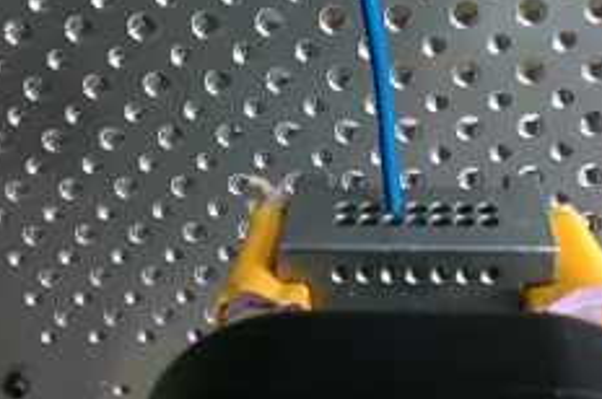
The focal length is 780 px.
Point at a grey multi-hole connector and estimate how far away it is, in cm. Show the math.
Position in the image: (447, 255)
Opposite edges: (281, 242), (554, 245)
Size in pixels = sqrt((554 - 281)**2 + (245 - 242)**2) = 273 px
Actual size ~ 4.3 cm
Distance = focal length * actual size / size in pixels = 780 * 4.3 / 273 = 12.3 cm
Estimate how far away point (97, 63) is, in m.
0.25
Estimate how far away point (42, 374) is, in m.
0.32
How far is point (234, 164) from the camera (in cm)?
26.7
